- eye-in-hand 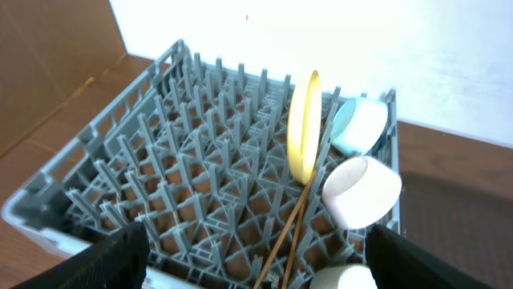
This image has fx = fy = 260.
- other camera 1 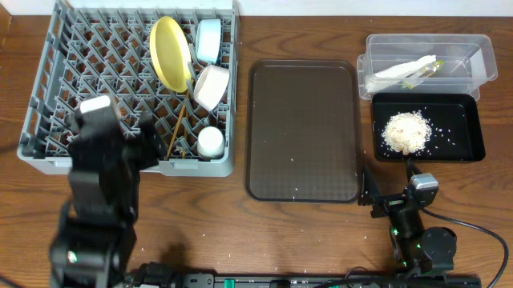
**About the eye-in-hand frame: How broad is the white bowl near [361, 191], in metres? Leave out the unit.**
0.105

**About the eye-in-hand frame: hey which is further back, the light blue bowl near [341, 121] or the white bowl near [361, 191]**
light blue bowl

